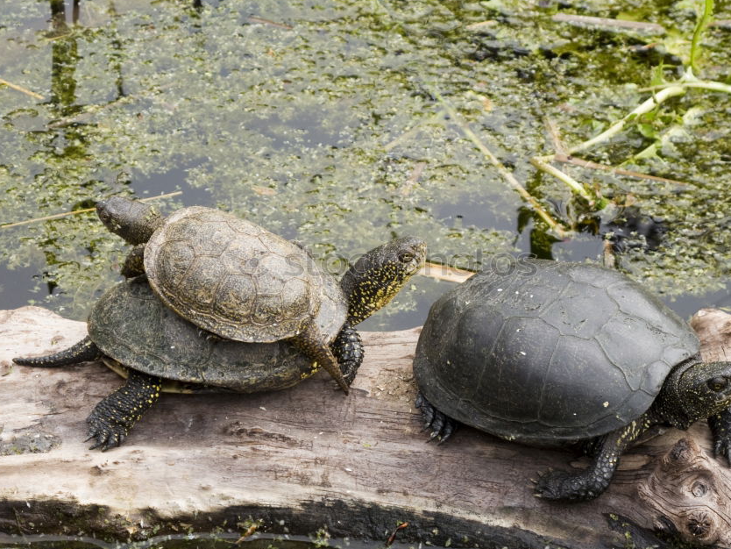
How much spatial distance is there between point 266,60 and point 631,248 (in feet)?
8.32

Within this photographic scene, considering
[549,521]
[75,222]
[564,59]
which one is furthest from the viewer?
[564,59]

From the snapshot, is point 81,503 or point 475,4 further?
point 475,4

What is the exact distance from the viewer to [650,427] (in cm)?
290

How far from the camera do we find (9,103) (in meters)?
5.05

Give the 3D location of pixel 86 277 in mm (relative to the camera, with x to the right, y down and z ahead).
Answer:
(-1324, 14, 4158)

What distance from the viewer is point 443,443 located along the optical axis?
2.99 metres

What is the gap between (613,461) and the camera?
275cm

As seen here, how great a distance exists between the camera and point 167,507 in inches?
116

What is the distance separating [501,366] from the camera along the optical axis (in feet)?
9.25

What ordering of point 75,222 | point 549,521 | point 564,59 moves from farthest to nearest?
point 564,59 > point 75,222 > point 549,521

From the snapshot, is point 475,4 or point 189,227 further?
point 475,4

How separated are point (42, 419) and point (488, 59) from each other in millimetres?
3586

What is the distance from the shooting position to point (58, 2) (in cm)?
577

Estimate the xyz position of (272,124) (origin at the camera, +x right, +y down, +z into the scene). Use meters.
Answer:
(-0.54, -0.86, 4.99)

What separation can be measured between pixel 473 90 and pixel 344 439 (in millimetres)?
2872

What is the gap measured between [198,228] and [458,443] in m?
1.16

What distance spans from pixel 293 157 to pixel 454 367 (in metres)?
2.21

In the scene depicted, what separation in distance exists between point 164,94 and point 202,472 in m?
2.86

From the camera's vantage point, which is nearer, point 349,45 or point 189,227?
point 189,227

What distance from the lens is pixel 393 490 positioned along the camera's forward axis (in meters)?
2.93

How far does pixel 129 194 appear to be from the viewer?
14.8 feet

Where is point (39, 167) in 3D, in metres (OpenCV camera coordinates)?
(-1.73, -0.57, 4.66)
